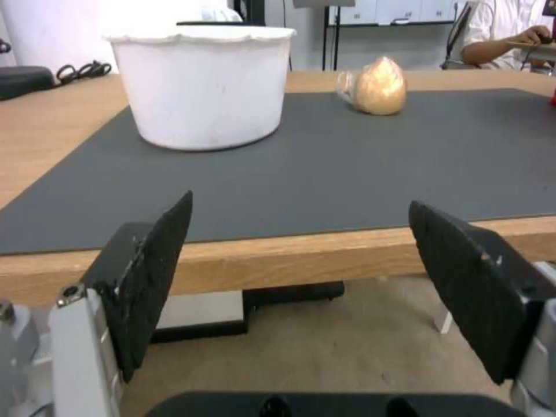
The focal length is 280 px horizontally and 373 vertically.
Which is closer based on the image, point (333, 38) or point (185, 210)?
point (185, 210)

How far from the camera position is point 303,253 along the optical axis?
217mm

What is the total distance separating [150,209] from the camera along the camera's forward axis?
0.787ft

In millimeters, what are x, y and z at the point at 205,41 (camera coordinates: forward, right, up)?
(268, -68, 121)

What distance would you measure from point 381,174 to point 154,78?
0.249 meters

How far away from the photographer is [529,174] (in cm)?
30.2

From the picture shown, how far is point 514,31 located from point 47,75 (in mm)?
2401

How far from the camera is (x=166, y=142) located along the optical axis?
0.324 m

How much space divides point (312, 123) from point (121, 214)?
0.281 m

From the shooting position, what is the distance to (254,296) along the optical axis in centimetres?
122.2

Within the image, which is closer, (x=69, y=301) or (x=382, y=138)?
(x=69, y=301)

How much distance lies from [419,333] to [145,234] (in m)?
1.279

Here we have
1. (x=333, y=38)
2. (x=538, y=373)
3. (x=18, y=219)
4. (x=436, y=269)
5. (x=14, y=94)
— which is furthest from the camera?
(x=333, y=38)

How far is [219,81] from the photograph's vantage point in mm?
292

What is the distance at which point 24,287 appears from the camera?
196 mm

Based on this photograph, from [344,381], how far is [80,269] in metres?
0.986

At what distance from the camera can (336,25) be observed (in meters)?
2.529

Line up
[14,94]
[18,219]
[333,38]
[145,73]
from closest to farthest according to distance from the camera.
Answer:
[18,219] < [145,73] < [14,94] < [333,38]

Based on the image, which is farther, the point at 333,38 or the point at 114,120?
the point at 333,38

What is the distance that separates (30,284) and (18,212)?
0.068 metres

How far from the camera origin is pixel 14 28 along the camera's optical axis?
689 mm

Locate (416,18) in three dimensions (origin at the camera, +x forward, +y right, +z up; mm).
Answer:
(2720, 1368, 1406)

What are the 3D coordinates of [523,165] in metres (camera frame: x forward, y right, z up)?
(0.319, 0.284, 0.039)
